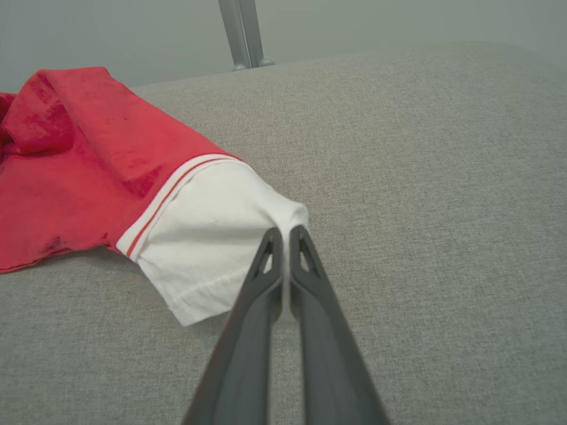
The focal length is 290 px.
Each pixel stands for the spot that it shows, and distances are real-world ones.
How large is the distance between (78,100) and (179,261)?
0.189 metres

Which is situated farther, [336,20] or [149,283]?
[336,20]

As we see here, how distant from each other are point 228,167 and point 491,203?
19.5 cm

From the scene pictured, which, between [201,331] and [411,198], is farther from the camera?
[411,198]

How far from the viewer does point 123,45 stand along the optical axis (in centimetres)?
63.4

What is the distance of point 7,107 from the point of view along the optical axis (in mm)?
263

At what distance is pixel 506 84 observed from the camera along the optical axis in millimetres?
313

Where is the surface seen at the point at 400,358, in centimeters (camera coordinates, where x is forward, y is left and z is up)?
(16.5, -6.6, -8.2)

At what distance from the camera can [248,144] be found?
27.9 cm

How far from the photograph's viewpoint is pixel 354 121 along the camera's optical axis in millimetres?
287

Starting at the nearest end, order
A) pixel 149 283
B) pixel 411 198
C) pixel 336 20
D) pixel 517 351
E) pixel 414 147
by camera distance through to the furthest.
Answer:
pixel 517 351 < pixel 149 283 < pixel 411 198 < pixel 414 147 < pixel 336 20

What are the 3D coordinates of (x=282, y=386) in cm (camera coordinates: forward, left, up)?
(15.7, 0.1, -9.5)

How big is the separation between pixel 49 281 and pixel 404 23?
797 mm

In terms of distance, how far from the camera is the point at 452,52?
14.90 inches

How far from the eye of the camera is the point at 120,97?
24.6cm

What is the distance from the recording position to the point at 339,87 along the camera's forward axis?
0.334m

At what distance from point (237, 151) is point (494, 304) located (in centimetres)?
22.6

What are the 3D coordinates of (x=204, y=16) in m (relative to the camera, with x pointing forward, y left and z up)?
(0.608, 0.170, 0.421)

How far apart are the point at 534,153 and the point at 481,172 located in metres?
0.056

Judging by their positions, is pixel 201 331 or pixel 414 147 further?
pixel 414 147

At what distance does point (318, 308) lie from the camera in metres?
0.071

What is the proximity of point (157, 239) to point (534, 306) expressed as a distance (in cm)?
22.3

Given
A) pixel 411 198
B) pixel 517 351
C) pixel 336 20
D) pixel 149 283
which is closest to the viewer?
pixel 517 351
